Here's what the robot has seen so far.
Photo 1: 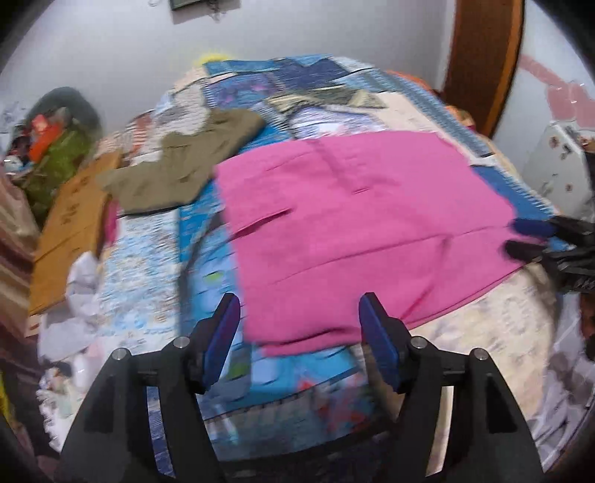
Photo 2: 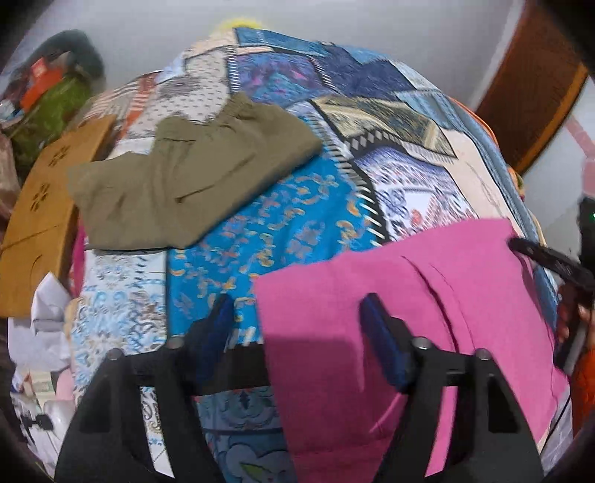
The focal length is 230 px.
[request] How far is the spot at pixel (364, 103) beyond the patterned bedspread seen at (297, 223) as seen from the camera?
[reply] 97 mm
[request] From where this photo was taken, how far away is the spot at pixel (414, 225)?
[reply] 174 mm
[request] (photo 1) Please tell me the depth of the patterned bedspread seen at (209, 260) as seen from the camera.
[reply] 183 mm
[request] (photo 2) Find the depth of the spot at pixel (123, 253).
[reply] 205 mm
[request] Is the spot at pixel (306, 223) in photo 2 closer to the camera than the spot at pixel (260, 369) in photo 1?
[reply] no
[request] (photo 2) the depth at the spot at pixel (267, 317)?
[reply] 110 mm
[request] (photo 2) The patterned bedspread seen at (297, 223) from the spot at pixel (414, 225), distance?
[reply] 97 mm
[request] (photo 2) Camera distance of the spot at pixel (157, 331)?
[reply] 175 mm
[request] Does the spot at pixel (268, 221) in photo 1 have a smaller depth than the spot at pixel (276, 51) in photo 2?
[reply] yes
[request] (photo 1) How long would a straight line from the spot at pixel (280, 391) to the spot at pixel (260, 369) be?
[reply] 18 mm
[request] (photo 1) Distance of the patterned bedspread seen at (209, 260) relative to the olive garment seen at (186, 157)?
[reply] 324 mm
